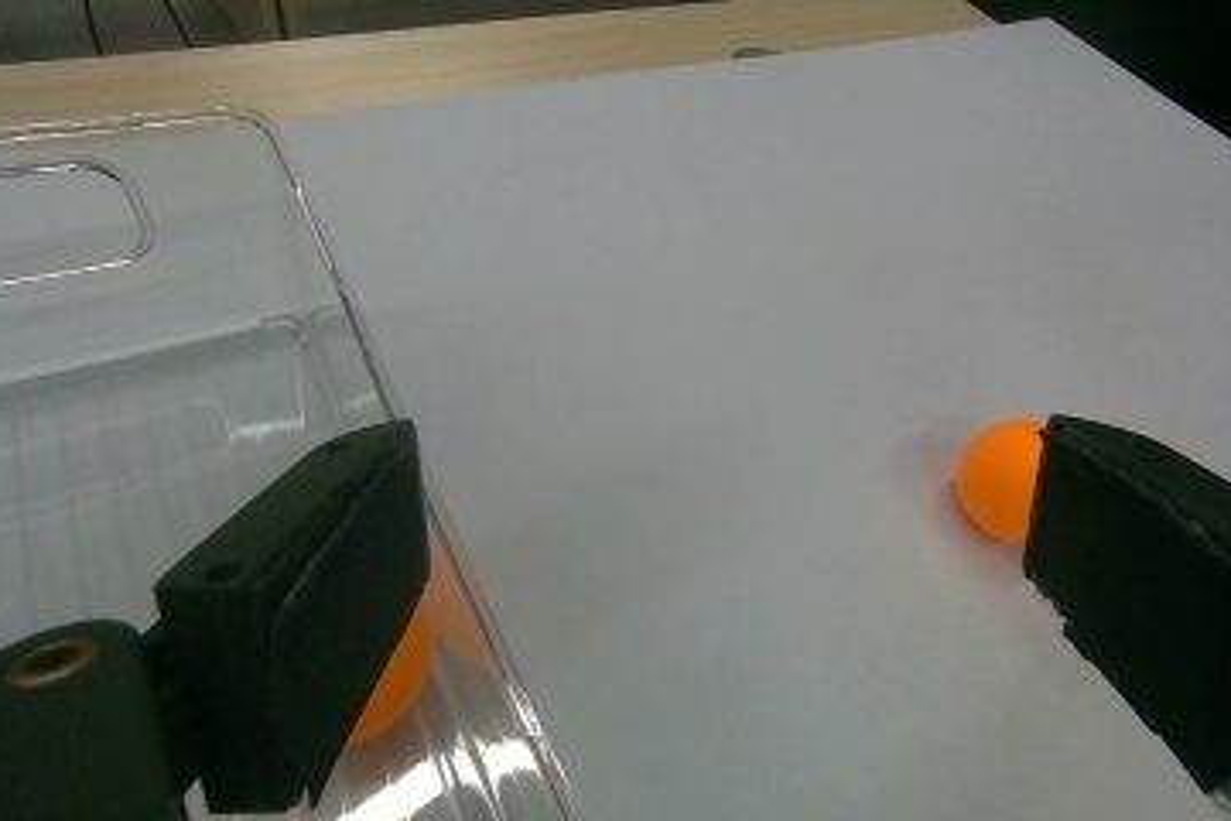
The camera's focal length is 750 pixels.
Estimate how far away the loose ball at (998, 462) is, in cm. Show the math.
Real size ~ 3.6 cm
Edge pixels: (986, 533), (1005, 422)
Apparent size = sqrt((1005 - 986)**2 + (533 - 422)**2) = 113 px
Depth = focal length * real size / apparent size = 750 * 3.6 / 113 = 23.9 cm
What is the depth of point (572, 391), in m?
0.253
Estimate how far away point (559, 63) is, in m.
0.416
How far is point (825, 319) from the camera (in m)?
0.301
